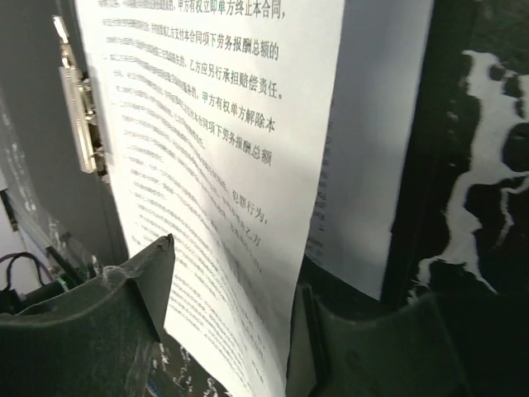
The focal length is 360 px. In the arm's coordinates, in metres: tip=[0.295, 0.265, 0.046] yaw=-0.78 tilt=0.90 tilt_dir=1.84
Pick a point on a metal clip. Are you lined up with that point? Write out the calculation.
Metal clip: at (74, 78)
Spot straight below the gripper: (263, 222)
Gap right in the image ≈ -0.143 m
Gap up in the image ≈ 0.052 m
Image right, in the arm's axes = (cos(yaw), sin(yaw)) = (cos(-0.78), sin(-0.78)) = (0.711, -0.703)
Image up, in the arm's axes = (-sin(yaw), cos(yaw)) = (0.703, 0.711)
Move = gap right · image right + gap up · image up = -0.143 · (0.711, -0.703) + 0.052 · (0.703, 0.711) = (-0.065, 0.138) m
Goal = tip + move = (0.295, 0.265) + (-0.065, 0.138) = (0.230, 0.403) m
Distance to move = √((-0.065)² + 0.138²) = 0.153 m
Lined up (within 0.02 m)? 0.153 ≥ 0.02, so no
